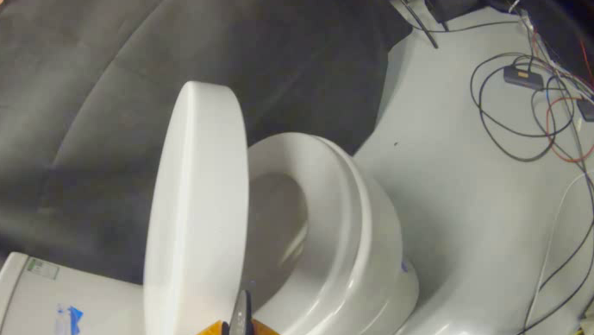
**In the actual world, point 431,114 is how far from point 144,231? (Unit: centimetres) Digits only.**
91.2

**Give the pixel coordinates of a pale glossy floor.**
453,241

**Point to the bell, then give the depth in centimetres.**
Not in the image.

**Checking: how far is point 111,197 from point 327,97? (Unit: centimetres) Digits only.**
64.8

